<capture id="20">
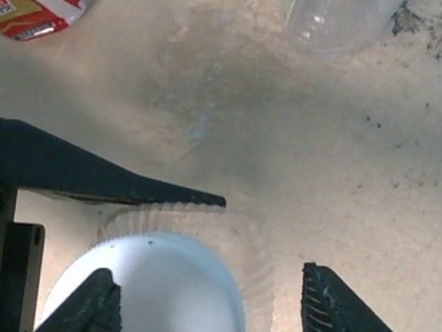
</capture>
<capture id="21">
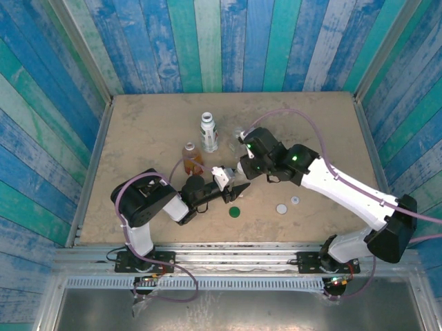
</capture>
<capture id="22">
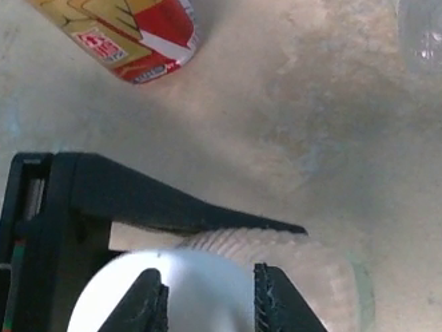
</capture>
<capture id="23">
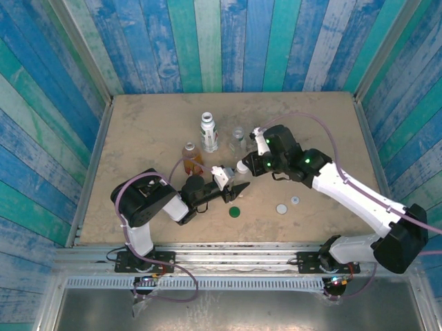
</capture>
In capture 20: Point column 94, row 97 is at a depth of 32 centimeters.
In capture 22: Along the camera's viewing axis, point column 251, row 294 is 11 centimeters out.
